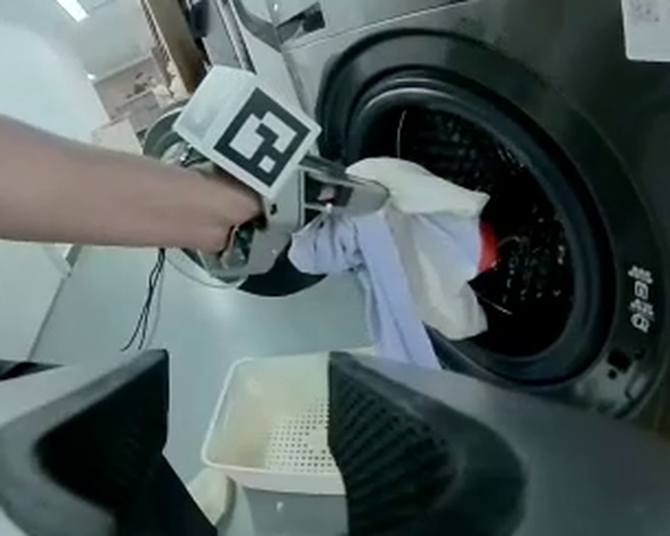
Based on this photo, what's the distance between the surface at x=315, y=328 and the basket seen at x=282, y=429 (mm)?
334 millimetres
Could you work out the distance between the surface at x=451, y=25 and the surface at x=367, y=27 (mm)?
97 millimetres
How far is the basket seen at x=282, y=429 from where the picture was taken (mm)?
736 millimetres
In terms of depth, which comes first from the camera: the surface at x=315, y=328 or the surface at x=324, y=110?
The surface at x=324, y=110
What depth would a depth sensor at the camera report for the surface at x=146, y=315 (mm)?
1225 millimetres
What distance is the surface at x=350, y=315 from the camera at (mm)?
1018 millimetres
